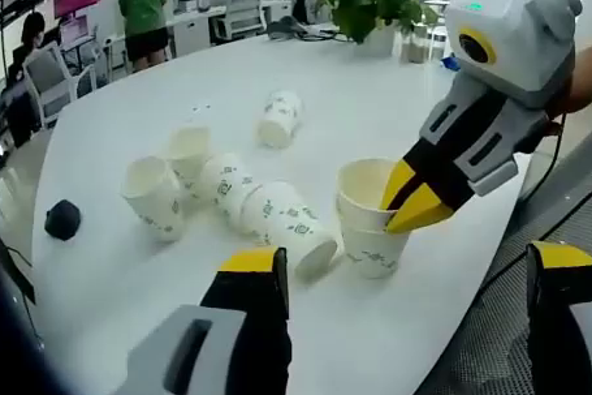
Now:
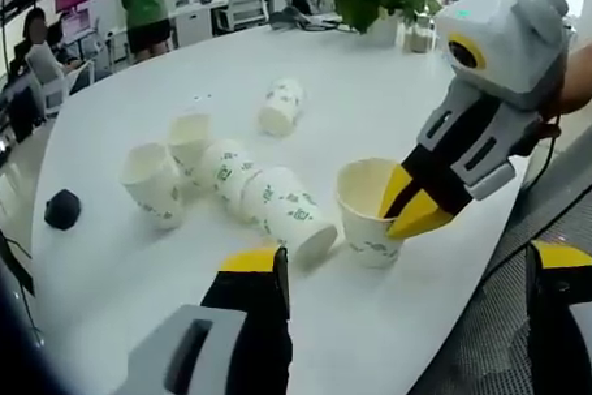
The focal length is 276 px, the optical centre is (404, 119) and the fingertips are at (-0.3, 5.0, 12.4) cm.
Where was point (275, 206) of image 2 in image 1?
[276, 221]
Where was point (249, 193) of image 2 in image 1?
[249, 208]
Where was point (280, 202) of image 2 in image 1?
[280, 217]
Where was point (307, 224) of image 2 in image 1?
[308, 238]
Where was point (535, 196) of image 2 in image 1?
[533, 206]
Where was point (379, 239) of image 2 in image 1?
[377, 247]
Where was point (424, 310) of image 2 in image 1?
[424, 317]
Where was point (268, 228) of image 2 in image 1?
[269, 242]
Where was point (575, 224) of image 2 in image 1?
[573, 234]
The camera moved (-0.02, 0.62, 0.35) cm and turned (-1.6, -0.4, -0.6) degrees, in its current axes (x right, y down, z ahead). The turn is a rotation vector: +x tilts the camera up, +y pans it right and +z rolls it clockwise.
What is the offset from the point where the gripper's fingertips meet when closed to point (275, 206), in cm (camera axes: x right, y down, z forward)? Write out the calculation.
Match in image 1: (276, 221)
Lens distortion: too large to triangulate
Depth by eye ≈ 21.6 cm
Right of the camera ≈ -11.3 cm
Down from the camera ≈ 7.6 cm
Offset = (right, down, depth) − fingertips = (-11.3, 7.6, 21.6) − (-0.3, 5.0, 12.4) = (-11.0, 2.6, 9.2) cm
Between the fingers? no
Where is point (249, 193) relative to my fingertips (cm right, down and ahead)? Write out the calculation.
Match in image 1: (249, 208)
Lens distortion: too large to triangulate
Depth by eye ≈ 22.4 cm
Right of the camera ≈ -14.7 cm
Down from the camera ≈ 6.9 cm
Offset = (right, down, depth) − fingertips = (-14.7, 6.9, 22.4) − (-0.3, 5.0, 12.4) = (-14.4, 1.9, 10.0) cm
Between the fingers? no
